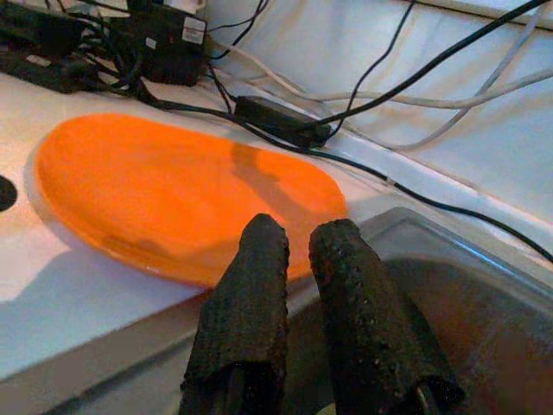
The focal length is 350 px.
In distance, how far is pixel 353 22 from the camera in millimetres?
437

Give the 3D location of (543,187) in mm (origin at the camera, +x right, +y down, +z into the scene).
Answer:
(271, -18, 346)

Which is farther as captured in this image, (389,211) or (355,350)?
(389,211)

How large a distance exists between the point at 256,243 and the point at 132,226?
13.0 centimetres

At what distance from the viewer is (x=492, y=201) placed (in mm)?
376

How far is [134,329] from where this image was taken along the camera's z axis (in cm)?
14.2

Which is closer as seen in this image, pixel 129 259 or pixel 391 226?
pixel 129 259

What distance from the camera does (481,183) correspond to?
0.383 meters

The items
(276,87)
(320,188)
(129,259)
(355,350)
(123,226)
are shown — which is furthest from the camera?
(276,87)

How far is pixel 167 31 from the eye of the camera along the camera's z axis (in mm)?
513

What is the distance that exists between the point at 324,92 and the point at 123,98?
10.37 inches

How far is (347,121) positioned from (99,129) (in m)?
0.308

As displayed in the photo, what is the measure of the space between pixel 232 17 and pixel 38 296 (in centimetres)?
54.7

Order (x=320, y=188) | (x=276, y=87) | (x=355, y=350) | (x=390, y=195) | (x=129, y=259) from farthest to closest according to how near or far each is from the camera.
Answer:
(x=276, y=87), (x=390, y=195), (x=320, y=188), (x=129, y=259), (x=355, y=350)

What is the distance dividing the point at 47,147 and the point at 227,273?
0.666ft

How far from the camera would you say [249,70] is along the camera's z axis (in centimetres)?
55.5

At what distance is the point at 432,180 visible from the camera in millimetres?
407

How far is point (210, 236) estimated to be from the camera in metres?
0.208

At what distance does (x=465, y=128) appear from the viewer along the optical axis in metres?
0.375

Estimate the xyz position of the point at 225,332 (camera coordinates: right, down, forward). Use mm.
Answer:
(-9, 22, 60)

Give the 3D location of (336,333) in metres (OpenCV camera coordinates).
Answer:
(0.012, 0.026, 0.069)

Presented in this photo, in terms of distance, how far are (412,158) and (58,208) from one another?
379 millimetres

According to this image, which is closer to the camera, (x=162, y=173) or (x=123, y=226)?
(x=123, y=226)
